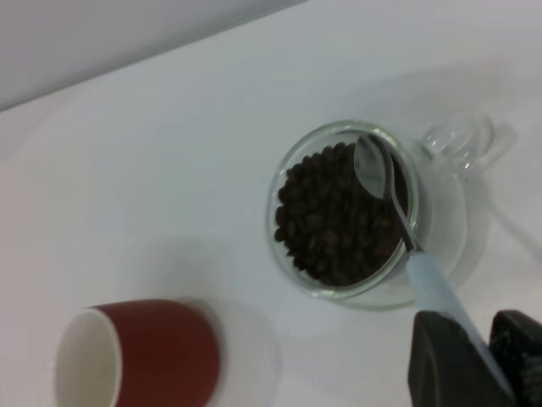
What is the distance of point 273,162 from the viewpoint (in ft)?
1.264

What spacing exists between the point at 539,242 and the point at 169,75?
1.143 ft

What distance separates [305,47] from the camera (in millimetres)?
388

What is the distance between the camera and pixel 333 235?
0.257m

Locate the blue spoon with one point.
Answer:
[399,203]

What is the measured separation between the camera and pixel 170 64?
1.600ft

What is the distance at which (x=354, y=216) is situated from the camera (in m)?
0.252

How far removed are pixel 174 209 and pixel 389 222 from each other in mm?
243

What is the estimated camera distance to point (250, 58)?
1.385ft

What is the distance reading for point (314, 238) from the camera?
26.3 cm

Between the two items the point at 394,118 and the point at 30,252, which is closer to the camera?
the point at 394,118

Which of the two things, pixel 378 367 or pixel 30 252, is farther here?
pixel 30 252

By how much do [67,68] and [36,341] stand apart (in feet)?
0.964

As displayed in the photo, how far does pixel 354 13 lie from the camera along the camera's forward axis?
1.198 ft

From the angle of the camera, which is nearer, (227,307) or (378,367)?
(378,367)

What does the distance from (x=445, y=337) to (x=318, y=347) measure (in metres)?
0.233

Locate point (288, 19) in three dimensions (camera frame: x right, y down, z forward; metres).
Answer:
(0.017, -0.147, 0.404)

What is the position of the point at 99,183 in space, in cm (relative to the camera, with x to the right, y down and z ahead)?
(-16.9, -2.5, 52.4)
